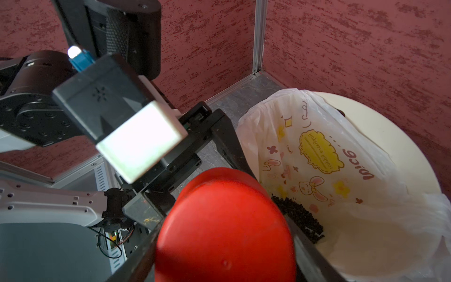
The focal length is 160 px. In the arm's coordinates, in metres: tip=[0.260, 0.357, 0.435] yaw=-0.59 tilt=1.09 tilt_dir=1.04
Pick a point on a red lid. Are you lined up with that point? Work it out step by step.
Red lid: pixel (224, 238)
Spot straight below the gripper: (223, 228)
Gap right in the image ≈ 0.003 m
Gap up in the image ≈ -0.008 m
Image right, in the arm's axes = (cos(yaw), sin(yaw)) = (cos(-0.59), sin(-0.59)) = (0.831, -0.556)
Image up, in the arm's axes = (-sin(yaw), cos(yaw)) = (0.556, 0.831)
Move = gap right × image right + gap up × image up = 0.003 × (0.831, -0.556) + (-0.008) × (0.556, 0.831) = (-0.002, -0.008) m
Goal = tip + move = (0.260, 0.357) + (-0.002, -0.008) = (0.258, 0.349) m
Length of the move = √((-0.002)² + (-0.008)²) = 0.008 m
Lined up (within 0.02 m)? 0.008 < 0.02, so yes
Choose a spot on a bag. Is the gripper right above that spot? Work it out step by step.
Bag: pixel (315, 163)
Spot straight below the gripper: (223, 228)
Gap right in the image ≈ 0.181 m
Gap up in the image ≈ 0.152 m
Image right, in the arm's axes = (cos(yaw), sin(yaw)) = (cos(-0.59), sin(-0.59)) = (0.831, -0.556)
Image up, in the arm's axes = (-sin(yaw), cos(yaw)) = (0.556, 0.831)
Move = gap right × image right + gap up × image up = 0.181 × (0.831, -0.556) + 0.152 × (0.556, 0.831) = (0.235, 0.026) m
Goal = tip + move = (0.260, 0.357) + (0.235, 0.026) = (0.495, 0.383) m
Length of the move = √(0.235² + 0.026²) = 0.236 m
Lined up (within 0.02 m)? 0.236 ≥ 0.02, so no
